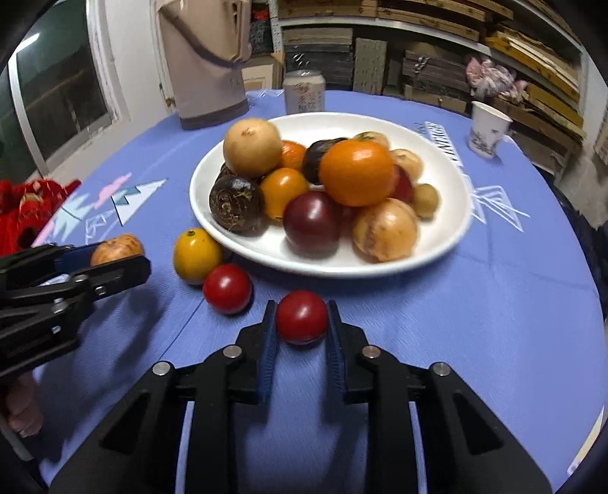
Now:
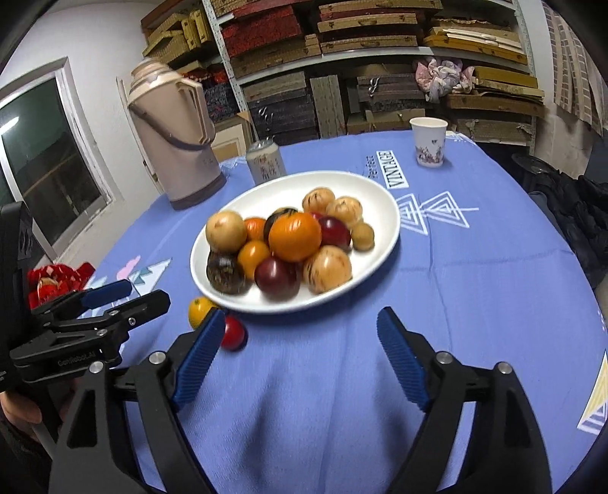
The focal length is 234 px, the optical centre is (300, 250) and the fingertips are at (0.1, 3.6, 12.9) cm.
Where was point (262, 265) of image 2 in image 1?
[297, 200]
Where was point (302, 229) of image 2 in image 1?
[375, 163]
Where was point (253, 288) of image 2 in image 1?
[270, 232]
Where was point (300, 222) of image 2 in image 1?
[371, 154]
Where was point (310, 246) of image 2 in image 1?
[379, 190]
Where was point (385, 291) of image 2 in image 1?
[445, 276]
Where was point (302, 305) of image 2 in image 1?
[346, 271]
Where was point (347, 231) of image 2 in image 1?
[411, 189]
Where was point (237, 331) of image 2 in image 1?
[241, 288]
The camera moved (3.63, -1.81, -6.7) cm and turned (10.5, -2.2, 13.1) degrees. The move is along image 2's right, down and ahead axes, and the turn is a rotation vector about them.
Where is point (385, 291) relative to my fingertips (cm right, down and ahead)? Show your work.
In image 1: (445, 276)
Lens distortion: too large to triangulate
Estimated depth ≈ 20.7 cm
Right of the camera ≈ 8.0 cm
Down from the camera ≈ 3.9 cm
Offset = (right, down, depth) - fingertips = (8.0, 3.9, 20.7) - (0.1, 3.6, 12.9) = (7.9, 0.3, 7.8) cm
Between the fingers? no
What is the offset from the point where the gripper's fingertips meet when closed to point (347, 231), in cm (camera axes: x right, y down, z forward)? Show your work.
In image 1: (411, 189)
Lens distortion: too large to triangulate
Estimated depth ≈ 23.4 cm
Right of the camera = (x - centre x) * depth / focal length = (347 - 300) * 23.4 / 234 = 4.7 cm
Down from the camera = (y - centre y) * depth / focal length = (231 - 250) * 23.4 / 234 = -1.9 cm
Offset = (right, down, depth) - fingertips = (4.7, -1.9, 23.4) - (0.1, 3.6, 12.9) = (4.6, -5.5, 10.5) cm
Between the fingers? no
